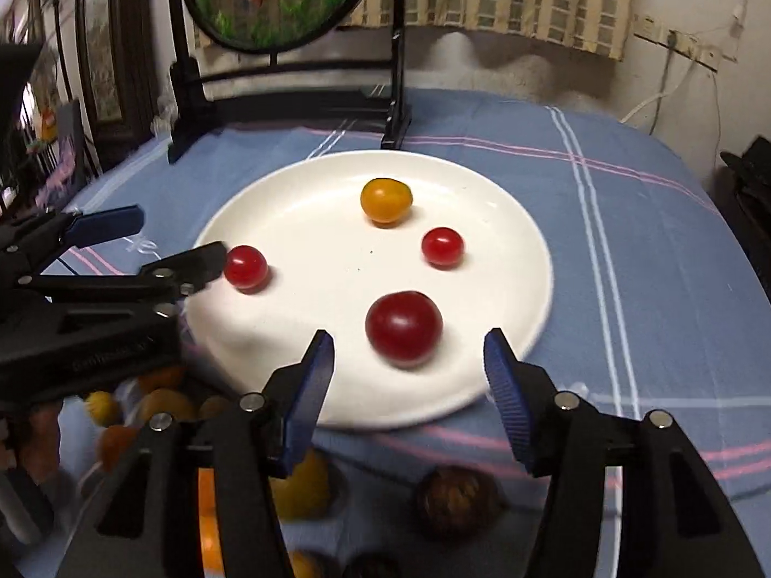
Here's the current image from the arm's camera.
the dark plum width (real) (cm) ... 4.0
